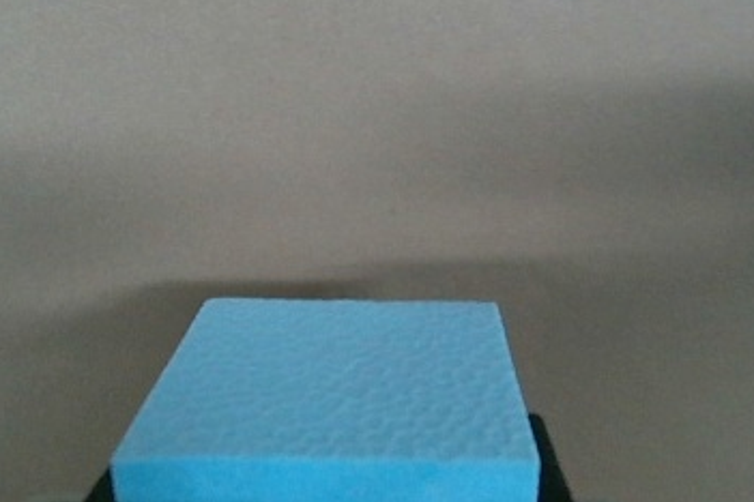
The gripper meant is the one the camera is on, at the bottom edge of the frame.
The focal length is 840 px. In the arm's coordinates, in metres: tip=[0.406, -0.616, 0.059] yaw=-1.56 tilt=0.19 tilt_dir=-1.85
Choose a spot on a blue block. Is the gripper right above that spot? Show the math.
Blue block: at (329, 473)
Going straight down, the gripper lands at: (345, 484)
Gap right in the picture ~ -0.007 m
Gap up in the picture ~ 0.025 m
Picture right, in the arm's axes = (cos(yaw), sin(yaw)) = (cos(-1.56), sin(-1.56)) = (0.011, -1.000)
Picture up, in the arm's axes = (-sin(yaw), cos(yaw)) = (1.000, 0.011)
Move = gap right * picture right + gap up * picture up = -0.007 * (0.011, -1.000) + 0.025 * (1.000, 0.011) = (0.025, 0.007) m
New position = tip + move = (0.406, -0.616) + (0.025, 0.007) = (0.431, -0.609) m
Distance to move = sqrt(0.025**2 + 0.007**2) = 0.026 m
Lined up (within 0.02 m)? 0.026 >= 0.02, so no
